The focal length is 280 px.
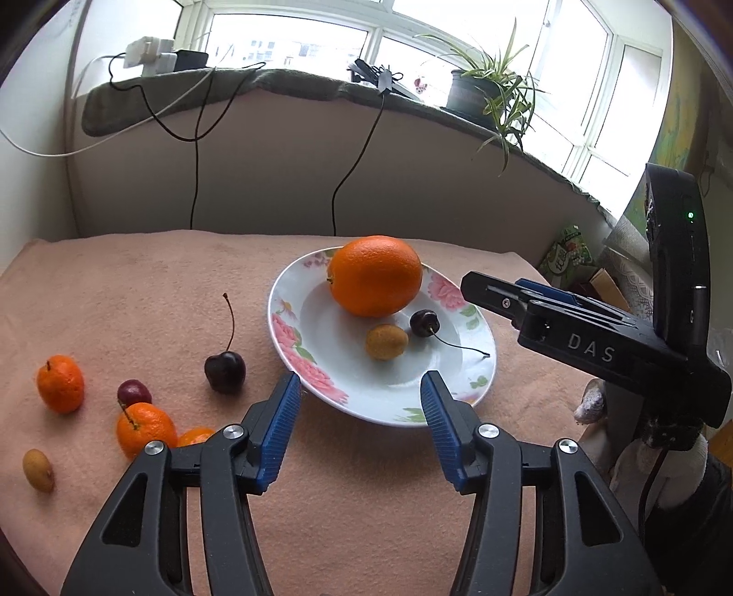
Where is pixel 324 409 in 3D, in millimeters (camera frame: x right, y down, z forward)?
(-23, 67, 171)

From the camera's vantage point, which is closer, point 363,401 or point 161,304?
point 363,401

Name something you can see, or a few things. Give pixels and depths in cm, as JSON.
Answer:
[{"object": "small yellow-brown fruit", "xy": [386, 342], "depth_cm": 19.6}, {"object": "potted plant", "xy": [485, 87], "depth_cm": 37.1}, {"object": "dark cherry", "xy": [424, 322], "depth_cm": 22.6}, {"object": "pink cloth", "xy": [137, 284], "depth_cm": 19.6}, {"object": "white floral plate", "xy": [320, 348], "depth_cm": 19.5}, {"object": "stemmed cherry", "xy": [225, 370], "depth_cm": 15.2}]

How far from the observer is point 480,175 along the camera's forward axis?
19.18 inches

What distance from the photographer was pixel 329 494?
0.422 ft

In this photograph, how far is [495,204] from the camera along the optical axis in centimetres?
55.0

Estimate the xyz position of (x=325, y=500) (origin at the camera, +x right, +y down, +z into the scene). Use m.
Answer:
(-0.019, 0.106, 0.126)

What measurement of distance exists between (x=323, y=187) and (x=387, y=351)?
0.32 metres

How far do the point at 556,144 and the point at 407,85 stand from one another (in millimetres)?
1189

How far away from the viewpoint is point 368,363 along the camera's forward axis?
20.5cm

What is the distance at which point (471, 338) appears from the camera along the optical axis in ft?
0.73

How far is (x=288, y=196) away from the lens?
0.41 m

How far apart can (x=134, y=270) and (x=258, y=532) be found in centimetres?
24.6

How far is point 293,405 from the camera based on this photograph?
10.1 cm

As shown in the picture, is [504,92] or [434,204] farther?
[434,204]

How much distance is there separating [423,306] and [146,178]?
435mm

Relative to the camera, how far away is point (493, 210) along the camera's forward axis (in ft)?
1.83

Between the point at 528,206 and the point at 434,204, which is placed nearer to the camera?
the point at 434,204
